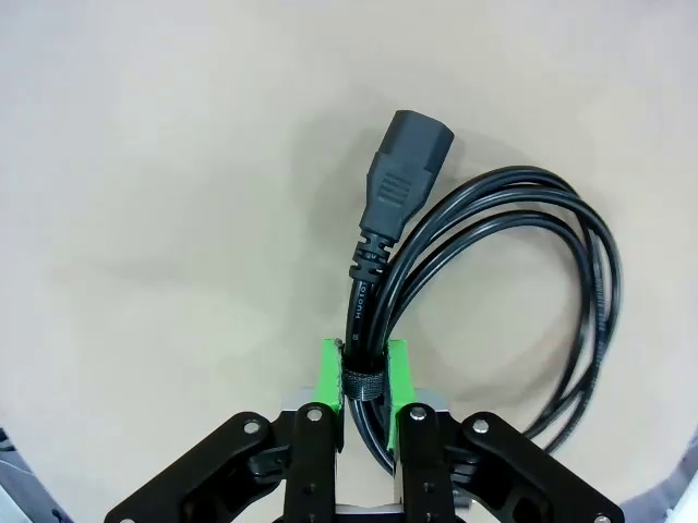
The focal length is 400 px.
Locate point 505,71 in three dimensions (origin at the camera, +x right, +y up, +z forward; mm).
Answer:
(66, 85, 143)

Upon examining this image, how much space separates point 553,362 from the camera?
0.645 ft

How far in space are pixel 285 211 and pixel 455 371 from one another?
11.7cm

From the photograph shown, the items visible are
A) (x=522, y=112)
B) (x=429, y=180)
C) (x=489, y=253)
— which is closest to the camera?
(x=429, y=180)

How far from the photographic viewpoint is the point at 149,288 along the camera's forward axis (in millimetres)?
176

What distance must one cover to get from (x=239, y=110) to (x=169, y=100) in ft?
0.107

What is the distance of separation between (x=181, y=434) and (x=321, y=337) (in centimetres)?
11.4

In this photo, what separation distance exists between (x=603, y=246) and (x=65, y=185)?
0.264 m

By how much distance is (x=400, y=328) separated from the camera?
0.608 ft

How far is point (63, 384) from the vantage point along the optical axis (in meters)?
0.199

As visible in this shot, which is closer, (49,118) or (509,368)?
(49,118)

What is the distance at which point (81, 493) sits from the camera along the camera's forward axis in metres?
0.241

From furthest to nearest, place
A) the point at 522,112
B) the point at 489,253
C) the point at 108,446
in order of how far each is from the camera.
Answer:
the point at 108,446
the point at 489,253
the point at 522,112

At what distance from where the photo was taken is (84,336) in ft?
0.610

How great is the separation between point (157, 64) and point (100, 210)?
7.4 cm

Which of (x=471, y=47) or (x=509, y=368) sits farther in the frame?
(x=509, y=368)

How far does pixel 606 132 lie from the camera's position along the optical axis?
0.498 ft

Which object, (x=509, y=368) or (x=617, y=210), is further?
(x=509, y=368)

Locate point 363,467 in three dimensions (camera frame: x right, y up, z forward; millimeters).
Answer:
(8, -120, 220)

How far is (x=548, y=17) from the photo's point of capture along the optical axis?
0.133 m

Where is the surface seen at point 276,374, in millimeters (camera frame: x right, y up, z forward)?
(-38, -53, 194)

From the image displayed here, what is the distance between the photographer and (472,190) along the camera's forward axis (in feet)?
0.444

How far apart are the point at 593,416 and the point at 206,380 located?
243 millimetres
